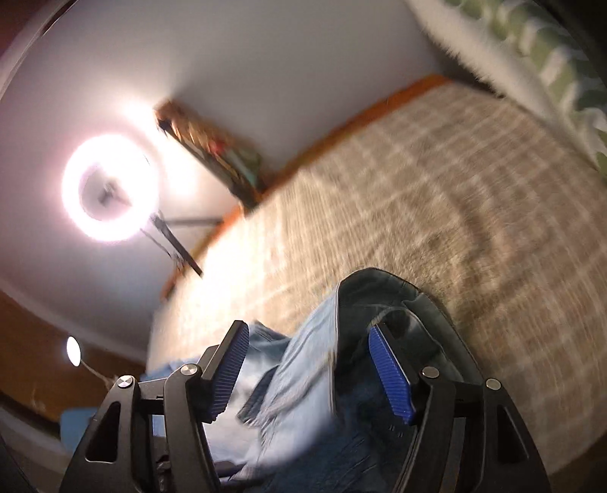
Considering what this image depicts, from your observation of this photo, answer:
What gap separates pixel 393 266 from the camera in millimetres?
223

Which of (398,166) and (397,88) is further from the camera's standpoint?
(397,88)

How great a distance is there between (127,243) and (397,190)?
0.77m

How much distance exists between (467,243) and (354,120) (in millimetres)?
382

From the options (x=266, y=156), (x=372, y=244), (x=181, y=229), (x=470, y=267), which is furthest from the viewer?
(x=181, y=229)

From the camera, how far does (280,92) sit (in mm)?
404

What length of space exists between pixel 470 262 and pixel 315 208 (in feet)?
0.79

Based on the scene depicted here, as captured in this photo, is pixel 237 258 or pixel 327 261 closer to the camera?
pixel 327 261

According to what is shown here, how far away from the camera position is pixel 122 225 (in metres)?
0.48

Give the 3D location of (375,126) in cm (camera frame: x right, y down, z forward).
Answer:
(12.7, -24.0, 35.5)

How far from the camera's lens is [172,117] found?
35.7 centimetres

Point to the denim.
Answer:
[303, 379]

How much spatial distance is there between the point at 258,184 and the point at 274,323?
345 mm

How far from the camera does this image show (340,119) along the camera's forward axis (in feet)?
1.51

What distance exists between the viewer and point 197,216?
0.63 metres

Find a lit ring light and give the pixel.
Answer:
(110, 187)

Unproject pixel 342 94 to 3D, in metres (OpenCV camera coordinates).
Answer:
(0.085, -0.364, 0.414)

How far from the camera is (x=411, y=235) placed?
0.725ft

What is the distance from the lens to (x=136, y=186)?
0.47 m
